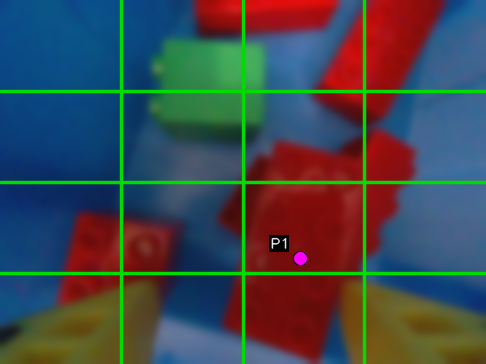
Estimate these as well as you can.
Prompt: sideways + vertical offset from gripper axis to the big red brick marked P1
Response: 0.6 inches to the right and 0.5 inches up.

